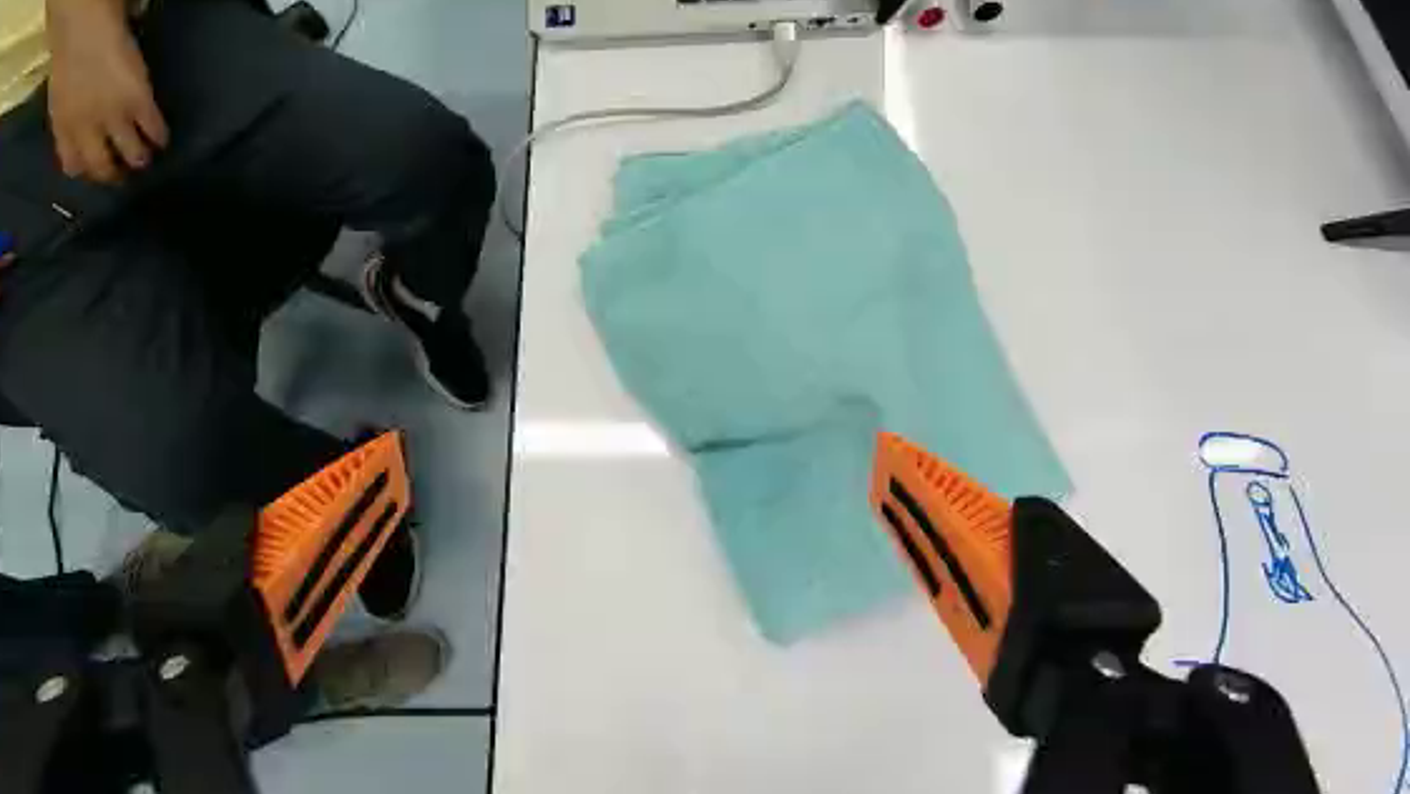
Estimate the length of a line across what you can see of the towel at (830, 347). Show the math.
Physical size: about 17.6 cm
Endpoints: (658, 426), (974, 283)
Size in the image = sqrt((974 - 658)^2 + (426 - 283)^2) = 347 px
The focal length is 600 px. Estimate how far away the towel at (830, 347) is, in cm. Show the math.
Distance from the camera = focal length * physical size / size in the image = 600 * 17.6 / 347 = 30.4 cm
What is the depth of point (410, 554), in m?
0.980
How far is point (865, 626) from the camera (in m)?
0.265
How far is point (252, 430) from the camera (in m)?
0.579
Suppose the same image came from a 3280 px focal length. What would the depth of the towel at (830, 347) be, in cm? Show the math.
Distance from the camera = focal length * physical size / size in the image = 3280 * 17.6 / 347 = 166.4 cm
